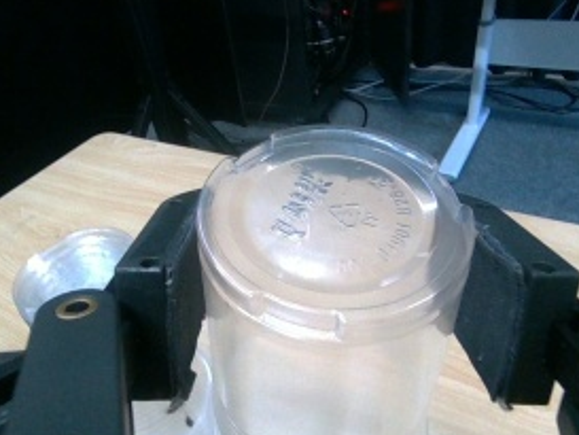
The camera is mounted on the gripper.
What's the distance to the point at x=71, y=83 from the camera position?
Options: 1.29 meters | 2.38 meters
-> 1.29 meters
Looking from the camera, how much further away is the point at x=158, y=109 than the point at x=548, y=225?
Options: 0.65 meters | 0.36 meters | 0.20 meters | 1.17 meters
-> 1.17 meters
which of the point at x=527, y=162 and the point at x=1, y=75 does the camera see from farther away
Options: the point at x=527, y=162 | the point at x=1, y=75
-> the point at x=527, y=162
